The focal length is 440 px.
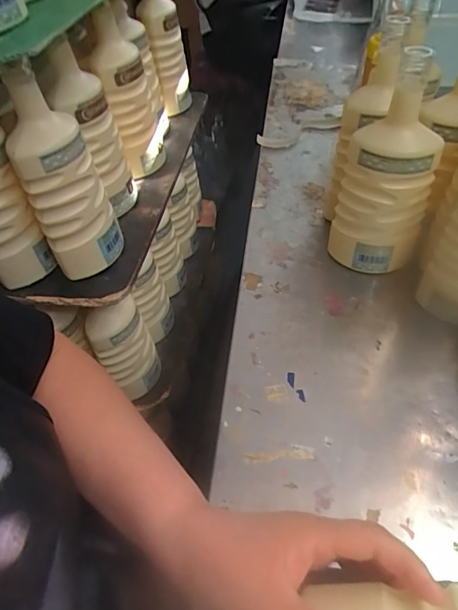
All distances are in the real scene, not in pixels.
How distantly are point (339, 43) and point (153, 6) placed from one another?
53.8cm

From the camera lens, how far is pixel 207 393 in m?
1.076

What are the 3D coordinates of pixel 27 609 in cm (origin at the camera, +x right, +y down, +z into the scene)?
(-10.3, 15.6, 22.5)

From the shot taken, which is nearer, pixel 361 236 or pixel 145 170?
pixel 361 236

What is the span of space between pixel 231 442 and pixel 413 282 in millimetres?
324

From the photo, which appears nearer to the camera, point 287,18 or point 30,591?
point 30,591

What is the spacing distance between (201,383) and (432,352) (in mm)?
676

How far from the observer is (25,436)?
27.9 centimetres

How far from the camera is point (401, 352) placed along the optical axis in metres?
0.490

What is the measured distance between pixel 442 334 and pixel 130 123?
50.3 centimetres

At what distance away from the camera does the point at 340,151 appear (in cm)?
57.3

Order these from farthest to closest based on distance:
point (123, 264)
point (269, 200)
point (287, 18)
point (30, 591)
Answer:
point (287, 18) → point (269, 200) → point (123, 264) → point (30, 591)

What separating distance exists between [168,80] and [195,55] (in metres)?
0.761

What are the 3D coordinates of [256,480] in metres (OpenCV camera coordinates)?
(0.026, 0.162, 0.397)

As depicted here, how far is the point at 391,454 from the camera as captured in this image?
408mm

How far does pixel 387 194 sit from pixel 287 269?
0.521 ft

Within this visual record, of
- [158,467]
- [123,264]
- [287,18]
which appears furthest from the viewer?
[287,18]

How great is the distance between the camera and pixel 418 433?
42.1 centimetres

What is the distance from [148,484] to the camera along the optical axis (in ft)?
0.954

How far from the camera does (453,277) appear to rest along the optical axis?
0.483 metres

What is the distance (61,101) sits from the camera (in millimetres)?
512

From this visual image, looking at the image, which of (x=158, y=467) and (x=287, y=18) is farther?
(x=287, y=18)

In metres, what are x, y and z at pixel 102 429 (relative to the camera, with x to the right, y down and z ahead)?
(-0.094, 0.094, 0.328)
